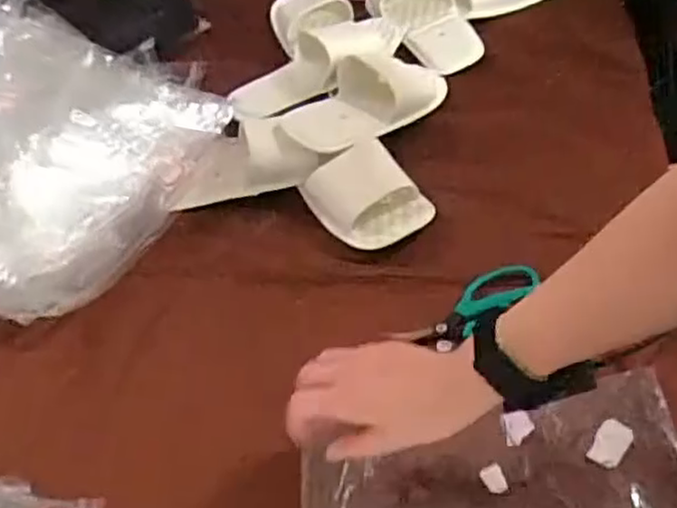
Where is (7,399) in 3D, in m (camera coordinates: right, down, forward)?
(-0.290, 0.129, 0.660)

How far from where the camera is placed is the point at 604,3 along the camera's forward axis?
95.8cm

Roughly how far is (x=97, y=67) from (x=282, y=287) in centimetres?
42.5

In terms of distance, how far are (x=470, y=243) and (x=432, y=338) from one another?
0.11 m

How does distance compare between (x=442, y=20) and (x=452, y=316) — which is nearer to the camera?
(x=452, y=316)

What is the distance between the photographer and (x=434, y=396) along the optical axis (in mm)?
488

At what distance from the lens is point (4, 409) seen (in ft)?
2.15

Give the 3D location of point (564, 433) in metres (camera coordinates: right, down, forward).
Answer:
(0.182, 0.144, 0.557)

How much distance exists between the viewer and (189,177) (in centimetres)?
79.0

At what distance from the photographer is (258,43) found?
4.294ft

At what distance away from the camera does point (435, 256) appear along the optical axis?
26.75 inches

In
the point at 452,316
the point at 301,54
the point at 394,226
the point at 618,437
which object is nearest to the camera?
the point at 618,437

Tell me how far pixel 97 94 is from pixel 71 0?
1.306ft

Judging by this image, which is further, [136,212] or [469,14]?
[469,14]

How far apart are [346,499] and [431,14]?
25.44 inches

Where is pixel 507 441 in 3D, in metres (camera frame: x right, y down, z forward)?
(0.138, 0.151, 0.564)

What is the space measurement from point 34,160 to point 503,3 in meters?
0.62

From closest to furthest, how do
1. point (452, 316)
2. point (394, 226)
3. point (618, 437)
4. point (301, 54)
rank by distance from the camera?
1. point (618, 437)
2. point (452, 316)
3. point (394, 226)
4. point (301, 54)

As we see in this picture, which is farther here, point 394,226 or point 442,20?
point 442,20

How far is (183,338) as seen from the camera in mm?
678

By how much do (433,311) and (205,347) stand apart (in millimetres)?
215

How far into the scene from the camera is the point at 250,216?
2.500 feet

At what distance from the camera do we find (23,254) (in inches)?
29.13
